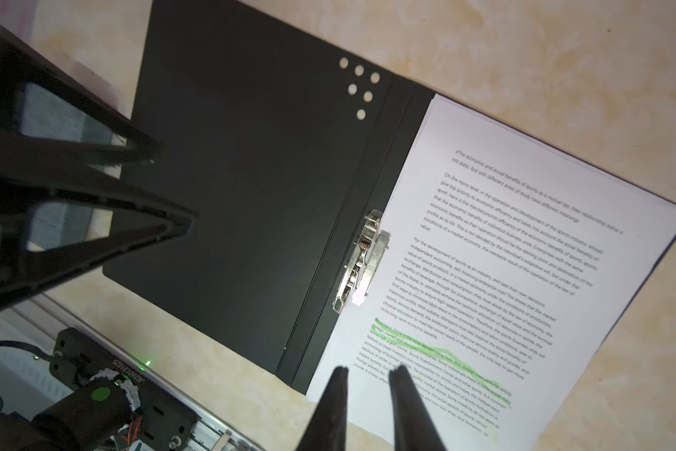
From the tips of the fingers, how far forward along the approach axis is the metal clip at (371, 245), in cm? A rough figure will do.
Approx. 15 cm
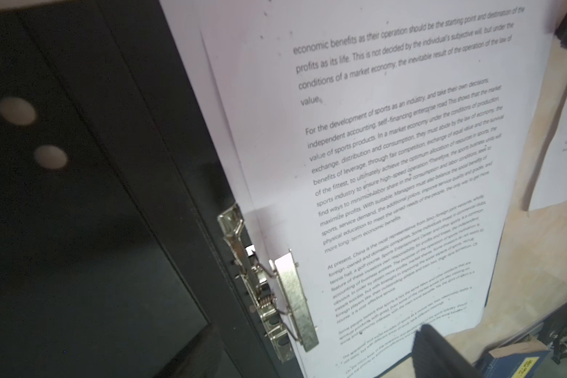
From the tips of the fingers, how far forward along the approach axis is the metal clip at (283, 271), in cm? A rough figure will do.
Approx. 3 cm
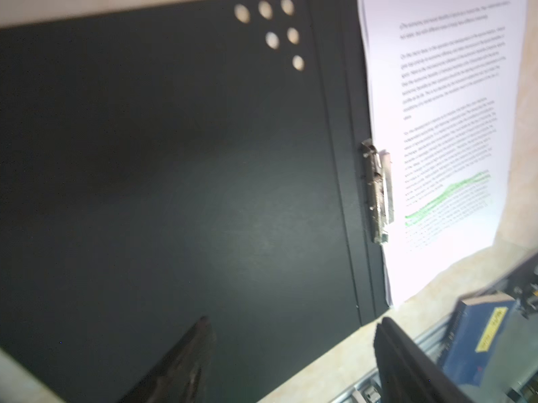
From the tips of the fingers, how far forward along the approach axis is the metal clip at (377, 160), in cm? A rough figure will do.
Approx. 13 cm
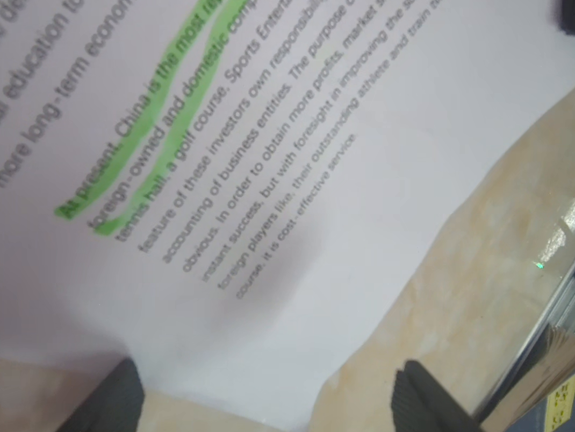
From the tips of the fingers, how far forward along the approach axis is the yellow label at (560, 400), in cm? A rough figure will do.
Approx. 11 cm
